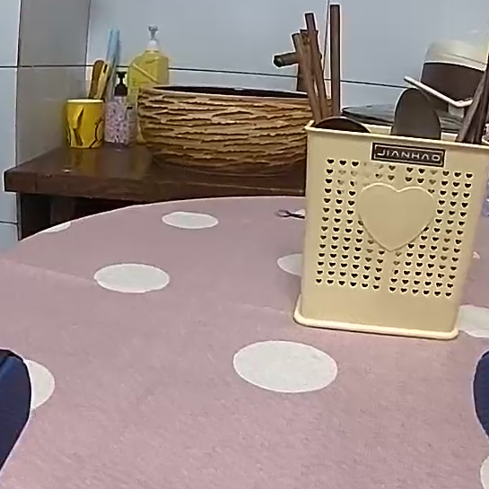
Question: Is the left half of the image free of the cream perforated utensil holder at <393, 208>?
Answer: yes

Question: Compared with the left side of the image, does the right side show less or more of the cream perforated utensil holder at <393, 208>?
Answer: more

